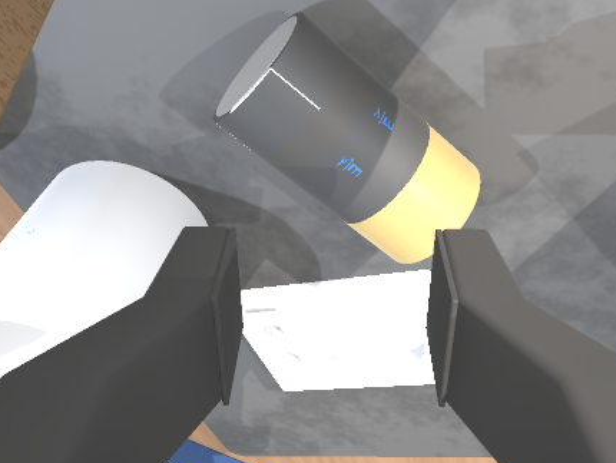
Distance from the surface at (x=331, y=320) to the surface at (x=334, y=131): 3.8 in
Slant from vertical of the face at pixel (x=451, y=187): 27 deg
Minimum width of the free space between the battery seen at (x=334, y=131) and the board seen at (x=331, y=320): 1.3 in
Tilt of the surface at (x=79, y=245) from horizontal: 88 deg
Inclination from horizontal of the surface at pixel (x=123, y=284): 88 deg
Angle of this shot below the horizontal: 42 deg
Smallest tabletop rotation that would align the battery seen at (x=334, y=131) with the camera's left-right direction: 40 deg
